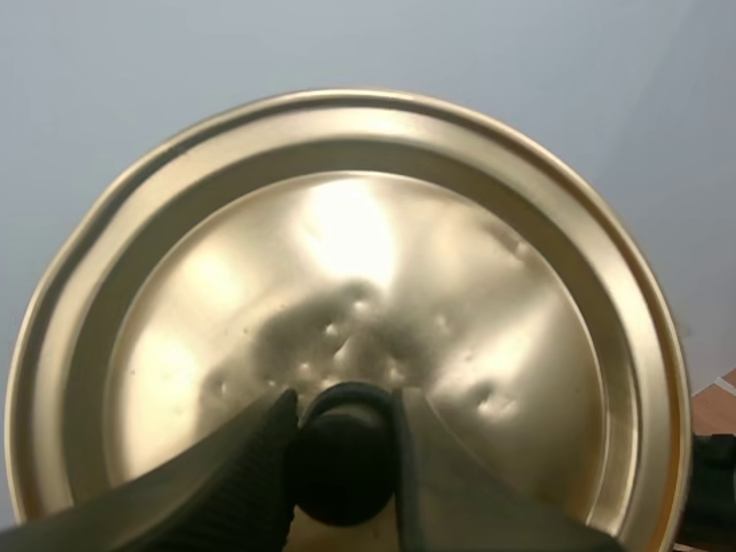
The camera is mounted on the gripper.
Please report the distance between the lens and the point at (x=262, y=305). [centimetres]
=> 15.0 cm
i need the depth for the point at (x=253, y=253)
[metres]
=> 0.151 m
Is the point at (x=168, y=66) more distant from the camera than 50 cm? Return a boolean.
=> false
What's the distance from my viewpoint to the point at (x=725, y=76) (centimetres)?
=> 49.7 cm
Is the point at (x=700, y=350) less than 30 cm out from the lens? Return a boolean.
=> false
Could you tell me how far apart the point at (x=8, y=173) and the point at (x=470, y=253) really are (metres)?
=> 0.336 m
